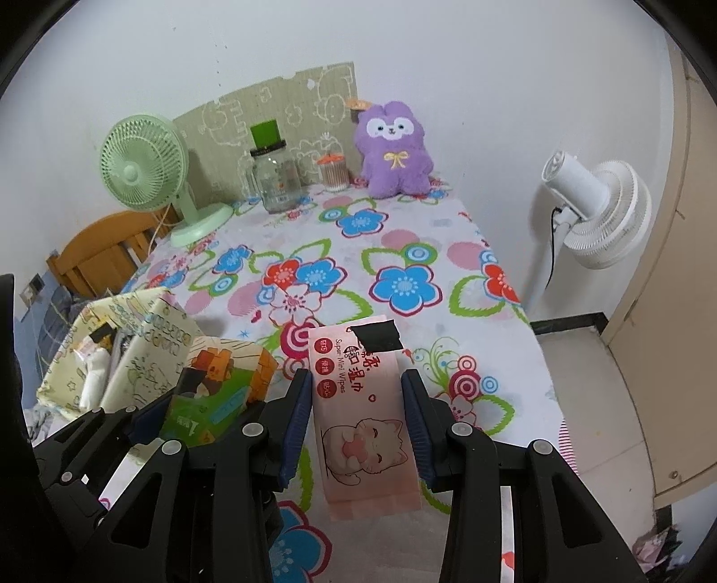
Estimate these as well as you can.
(1) Find the distance between the surface at <297, 191> and the camera.
Solution: 51.2 centimeters from the camera.
(2) Pick the nearer of the surface at <171, 341> and the surface at <257, 255>.
Solution: It's the surface at <171, 341>.
(3) Say the depth of the surface at <394, 403>.
Solution: Somewhere near 11.0 centimeters.
(4) I'd like to know the distance between the surface at <257, 255> and the surface at <394, 403>.
Solution: About 36.6 centimeters, straight-line.
(5) Determine whether the surface at <396, 223> or the surface at <447, 113> is closer to the camera.
Solution: It looks like the surface at <396, 223> is nearer.
(6) Could you estimate how far the surface at <229, 93> is from the camera?
Solution: 43.6 centimeters or so.
